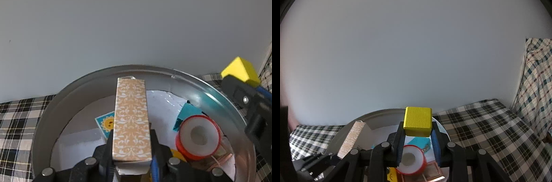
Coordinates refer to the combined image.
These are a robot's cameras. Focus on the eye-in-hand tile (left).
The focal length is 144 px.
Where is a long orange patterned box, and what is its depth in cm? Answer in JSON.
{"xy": [131, 122], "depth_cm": 10.2}
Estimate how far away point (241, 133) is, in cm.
14.6
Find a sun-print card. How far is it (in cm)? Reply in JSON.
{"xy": [106, 122], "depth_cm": 17.8}
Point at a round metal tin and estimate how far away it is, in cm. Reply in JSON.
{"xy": [47, 115], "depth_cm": 15.2}
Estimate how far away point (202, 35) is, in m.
0.277
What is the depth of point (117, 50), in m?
0.263
